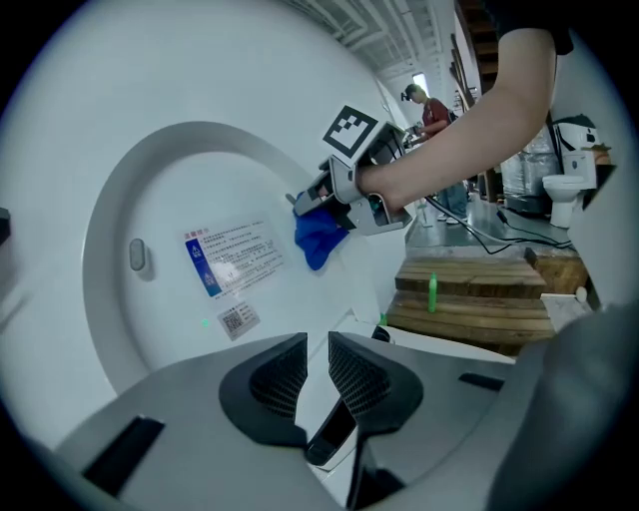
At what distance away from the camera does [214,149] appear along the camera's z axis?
20.4cm

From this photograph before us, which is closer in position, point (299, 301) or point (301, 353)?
point (301, 353)

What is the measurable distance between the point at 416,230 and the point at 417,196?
1.66m

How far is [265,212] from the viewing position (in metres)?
0.26

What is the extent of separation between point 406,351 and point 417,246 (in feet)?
4.55

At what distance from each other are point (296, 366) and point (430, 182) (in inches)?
8.84

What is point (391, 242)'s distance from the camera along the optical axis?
37.09 inches

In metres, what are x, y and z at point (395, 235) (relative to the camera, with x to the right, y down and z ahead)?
(0.547, -0.160, 1.014)

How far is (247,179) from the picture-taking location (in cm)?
24.3

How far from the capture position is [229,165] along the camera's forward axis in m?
0.22

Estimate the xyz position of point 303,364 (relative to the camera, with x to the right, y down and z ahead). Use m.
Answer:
(-0.012, 0.079, 0.097)

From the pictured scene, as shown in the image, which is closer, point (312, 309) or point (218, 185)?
point (218, 185)

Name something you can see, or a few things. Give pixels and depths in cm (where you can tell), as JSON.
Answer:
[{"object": "cloth", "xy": [318, 239], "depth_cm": 27.2}, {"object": "lid", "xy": [171, 211]}]

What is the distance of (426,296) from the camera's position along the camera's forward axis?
0.88 meters

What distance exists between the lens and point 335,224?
0.847ft

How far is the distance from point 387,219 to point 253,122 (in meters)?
0.39

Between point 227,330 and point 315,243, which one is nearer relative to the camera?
point 227,330

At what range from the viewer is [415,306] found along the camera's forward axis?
0.85 m
